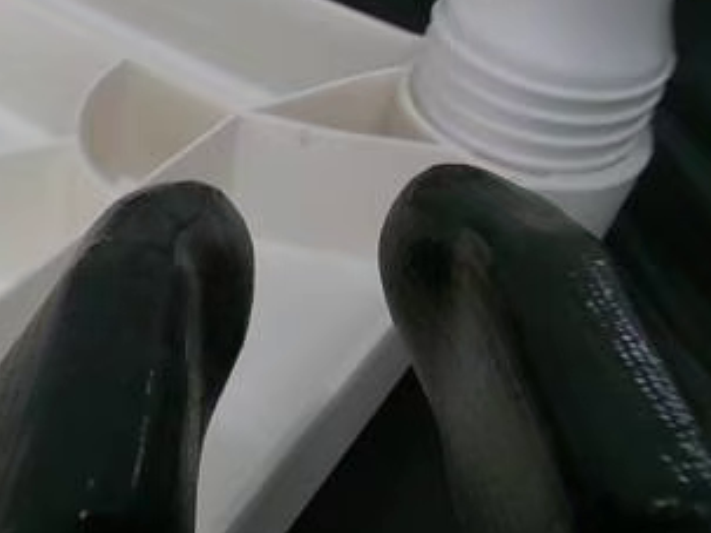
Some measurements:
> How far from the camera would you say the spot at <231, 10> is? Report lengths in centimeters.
About 23.6 centimeters
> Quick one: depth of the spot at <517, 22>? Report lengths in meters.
About 0.183 meters
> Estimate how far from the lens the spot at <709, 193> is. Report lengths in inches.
About 10.5 inches
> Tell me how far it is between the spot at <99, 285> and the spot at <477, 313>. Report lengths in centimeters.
About 3.0 centimeters
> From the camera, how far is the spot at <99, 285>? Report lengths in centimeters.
About 7.2 centimeters
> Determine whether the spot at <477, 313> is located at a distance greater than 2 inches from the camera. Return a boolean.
True
